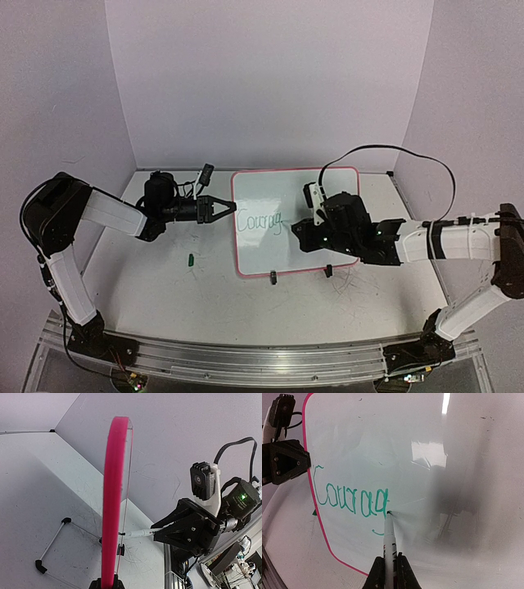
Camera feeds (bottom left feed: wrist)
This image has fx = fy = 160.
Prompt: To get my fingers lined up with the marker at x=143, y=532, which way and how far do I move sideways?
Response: 5.0 cm to the right

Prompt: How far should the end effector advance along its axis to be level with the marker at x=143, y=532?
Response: 12.4 cm

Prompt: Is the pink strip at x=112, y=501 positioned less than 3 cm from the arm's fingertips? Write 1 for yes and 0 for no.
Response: 0

